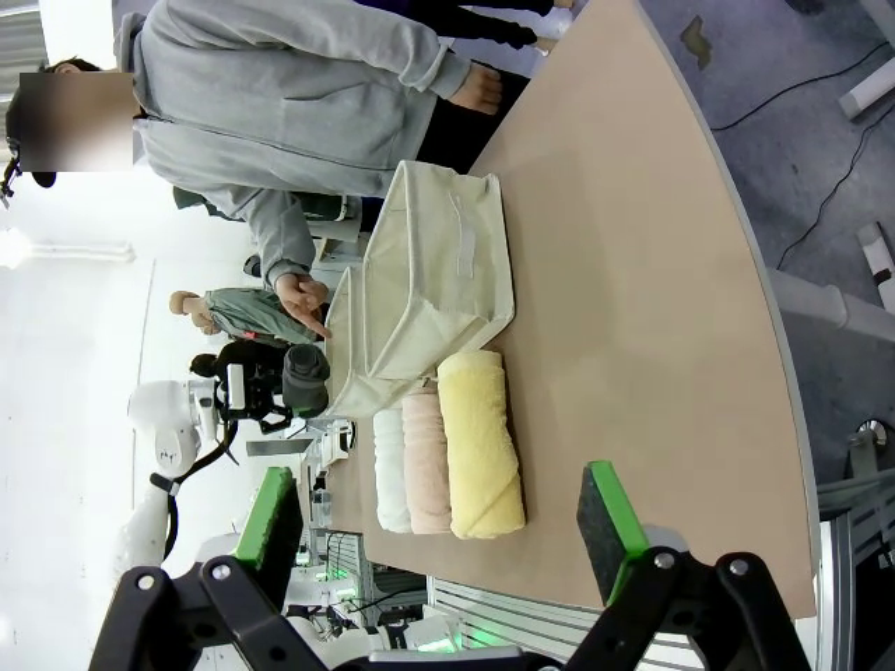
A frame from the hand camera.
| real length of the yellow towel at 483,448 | 8.4 inches |
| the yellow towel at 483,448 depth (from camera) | 21.4 inches |
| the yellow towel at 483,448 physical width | 3.0 inches |
